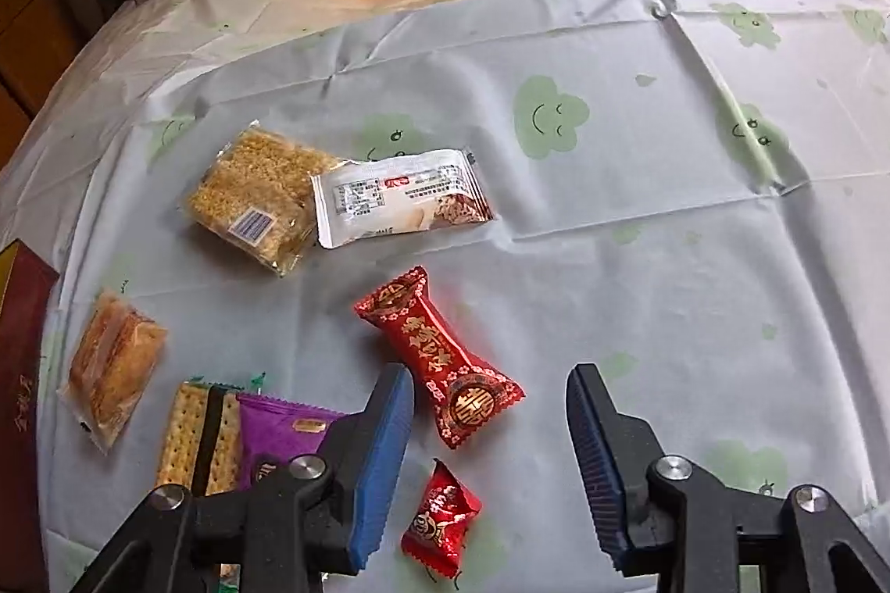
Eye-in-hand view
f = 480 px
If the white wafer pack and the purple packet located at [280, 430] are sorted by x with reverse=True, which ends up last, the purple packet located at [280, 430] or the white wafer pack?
the purple packet

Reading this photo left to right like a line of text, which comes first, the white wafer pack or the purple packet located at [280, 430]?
the purple packet

